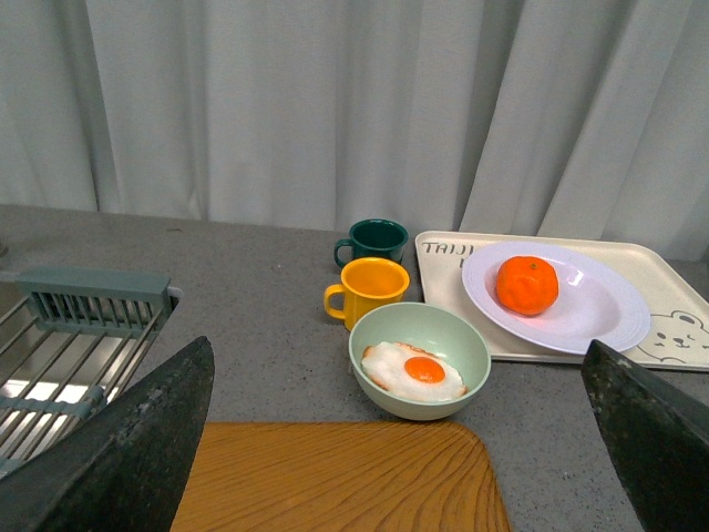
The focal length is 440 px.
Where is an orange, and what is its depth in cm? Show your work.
Position in the image: (527, 283)
Edges: (496, 285), (557, 285)
Apparent size = 557 - 496 = 61 px
Physical size: about 7.0 cm
Depth = focal length * physical size / apparent size = 440 * 7.0 / 61 = 50.5 cm
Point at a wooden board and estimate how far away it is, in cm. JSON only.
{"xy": [388, 476], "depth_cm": 35.6}
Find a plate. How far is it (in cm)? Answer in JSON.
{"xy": [599, 305], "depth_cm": 58.2}
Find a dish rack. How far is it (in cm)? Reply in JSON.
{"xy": [80, 329], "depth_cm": 59.1}
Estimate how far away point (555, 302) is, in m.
0.585
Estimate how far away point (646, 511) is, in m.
0.080
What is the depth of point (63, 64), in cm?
61.5
